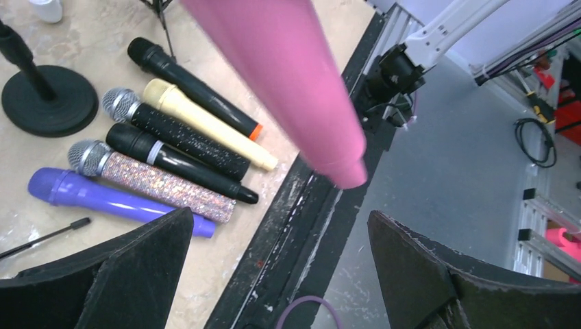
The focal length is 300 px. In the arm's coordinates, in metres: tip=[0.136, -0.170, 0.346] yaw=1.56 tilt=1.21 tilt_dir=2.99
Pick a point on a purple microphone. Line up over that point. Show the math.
Purple microphone: pixel (59, 186)
Where the gripper would land: (213, 252)
Error right in the picture ≈ -0.199 m
Error up in the picture ≈ 0.070 m
Picture right, in the arm's axes = (cos(yaw), sin(yaw)) = (cos(1.56), sin(1.56)) = (0.011, 1.000)
Picture up, in the arm's axes = (-sin(yaw), cos(yaw)) = (-1.000, 0.011)
Move = error right × picture right + error up × picture up = -0.199 × (0.011, 1.000) + 0.070 × (-1.000, 0.011) = (-0.072, -0.198) m
Target = tip + move = (0.136, -0.170) + (-0.072, -0.198) = (0.064, -0.368) m
Distance to move = √((-0.072)² + (-0.198)²) = 0.211 m
Lined up already (within 0.02 m)? 0.211 ≥ 0.02, so no
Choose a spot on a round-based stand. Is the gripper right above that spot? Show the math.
Round-based stand: pixel (57, 118)
Where the gripper would land: (213, 252)
Error right in the picture ≈ -0.233 m
Error up in the picture ≈ 0.172 m
Picture right, in the arm's axes = (cos(yaw), sin(yaw)) = (cos(1.56), sin(1.56)) = (0.011, 1.000)
Picture up, in the arm's axes = (-sin(yaw), cos(yaw)) = (-1.000, 0.011)
Move = error right × picture right + error up × picture up = -0.233 × (0.011, 1.000) + 0.172 × (-1.000, 0.011) = (-0.175, -0.231) m
Target = tip + move = (0.136, -0.170) + (-0.175, -0.231) = (-0.039, -0.401) m
Distance to move = √((-0.175)² + (-0.231)²) = 0.290 m
Lined up (within 0.02 m)? 0.290 ≥ 0.02, so no
